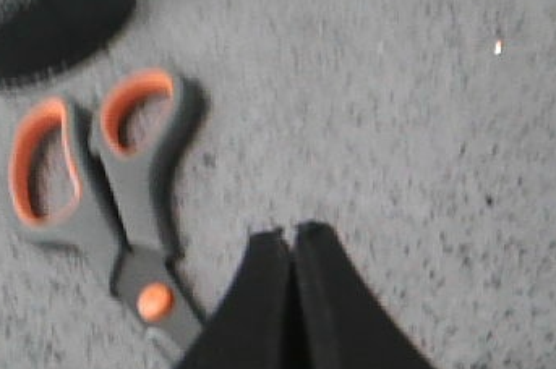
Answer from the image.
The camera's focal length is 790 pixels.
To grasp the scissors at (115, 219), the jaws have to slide left.
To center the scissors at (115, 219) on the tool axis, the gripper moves 5.9cm to the left and 6.9cm down.
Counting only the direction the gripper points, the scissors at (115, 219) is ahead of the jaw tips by 13.4cm.
